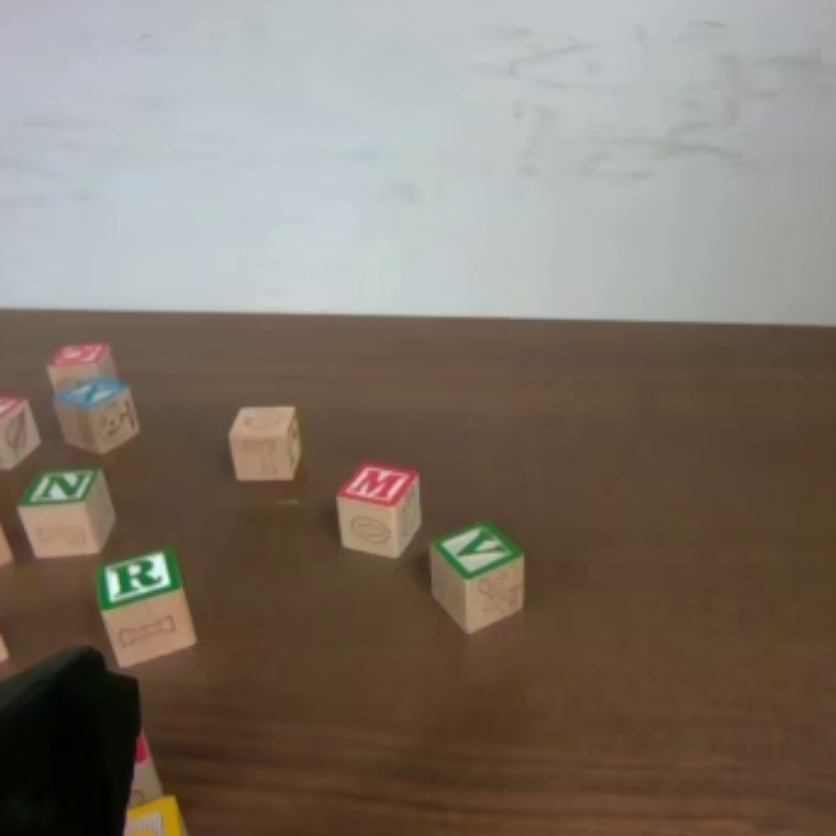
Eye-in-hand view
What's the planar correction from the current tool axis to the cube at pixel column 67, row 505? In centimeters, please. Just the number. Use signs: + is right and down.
-20.4, 12.2
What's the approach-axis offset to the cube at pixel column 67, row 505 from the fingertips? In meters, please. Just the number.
0.240
